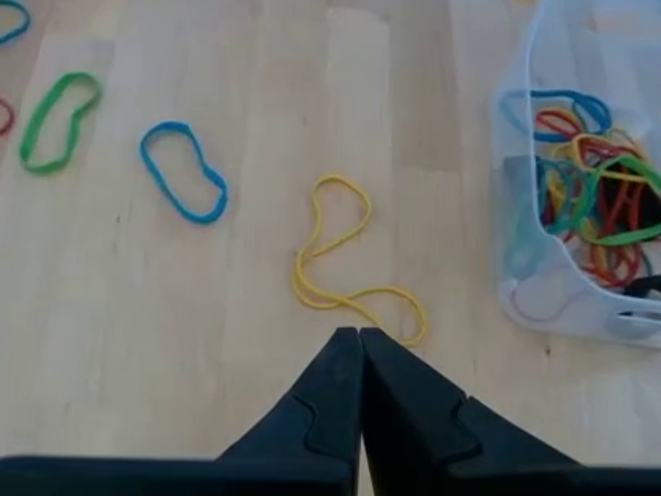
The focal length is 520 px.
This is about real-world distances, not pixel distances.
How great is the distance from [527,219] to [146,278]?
0.212m

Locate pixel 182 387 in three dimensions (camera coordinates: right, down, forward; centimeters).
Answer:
(-7.6, 7.1, 25.9)

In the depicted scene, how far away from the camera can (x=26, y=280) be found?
266 millimetres

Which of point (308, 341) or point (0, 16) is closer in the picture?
point (308, 341)

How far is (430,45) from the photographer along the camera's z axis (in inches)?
15.16

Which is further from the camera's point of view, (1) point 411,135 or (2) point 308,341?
(1) point 411,135

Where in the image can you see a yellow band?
(300,275)

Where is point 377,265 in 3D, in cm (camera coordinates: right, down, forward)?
(2.7, 1.0, 30.7)

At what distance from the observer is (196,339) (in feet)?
0.887

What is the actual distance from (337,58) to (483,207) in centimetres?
14.3

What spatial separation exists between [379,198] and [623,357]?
170 mm

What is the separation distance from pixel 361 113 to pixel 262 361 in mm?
177

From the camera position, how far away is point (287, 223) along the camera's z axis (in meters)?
0.307

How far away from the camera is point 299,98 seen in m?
0.345

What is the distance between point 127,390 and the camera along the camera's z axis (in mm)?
253

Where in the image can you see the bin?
(610, 288)

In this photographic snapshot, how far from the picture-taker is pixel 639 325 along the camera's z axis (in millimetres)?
290

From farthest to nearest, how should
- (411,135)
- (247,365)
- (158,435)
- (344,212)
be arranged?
(411,135) → (344,212) → (247,365) → (158,435)

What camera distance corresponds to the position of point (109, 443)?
24.2 cm
